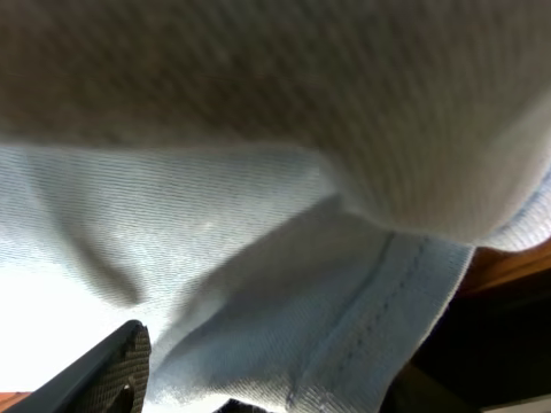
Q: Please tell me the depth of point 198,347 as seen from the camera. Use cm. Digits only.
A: 10.1
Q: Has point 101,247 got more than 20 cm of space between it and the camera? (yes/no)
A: No
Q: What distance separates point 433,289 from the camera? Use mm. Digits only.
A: 83
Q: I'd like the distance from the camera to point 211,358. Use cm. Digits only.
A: 9.5
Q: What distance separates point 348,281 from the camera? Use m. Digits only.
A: 0.088
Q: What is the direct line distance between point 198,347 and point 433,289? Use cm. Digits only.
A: 6.1
